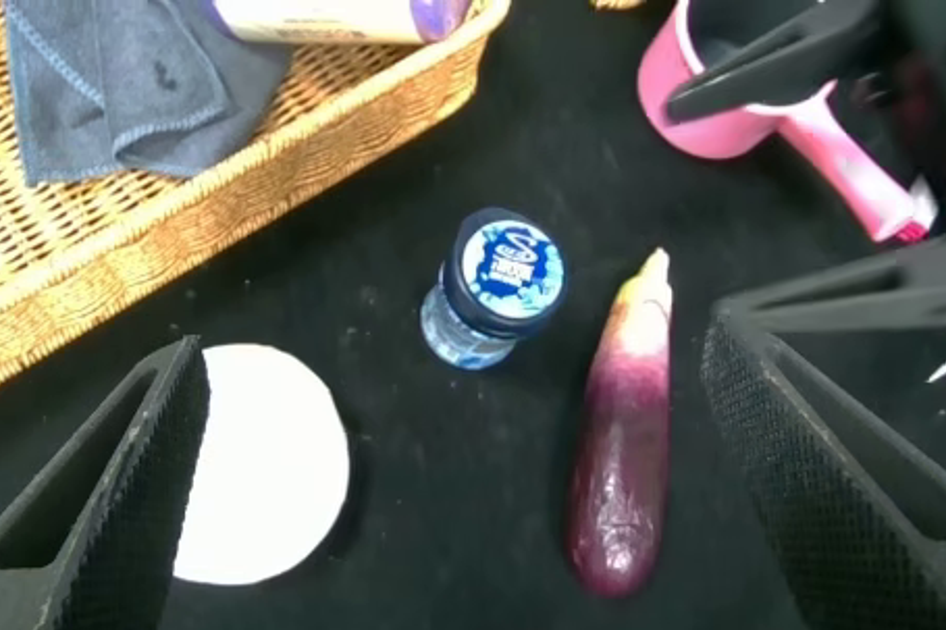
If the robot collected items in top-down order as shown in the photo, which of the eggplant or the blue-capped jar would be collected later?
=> the eggplant
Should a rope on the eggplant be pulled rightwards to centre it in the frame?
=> no
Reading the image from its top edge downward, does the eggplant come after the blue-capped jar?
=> yes
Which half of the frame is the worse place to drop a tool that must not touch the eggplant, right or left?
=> right
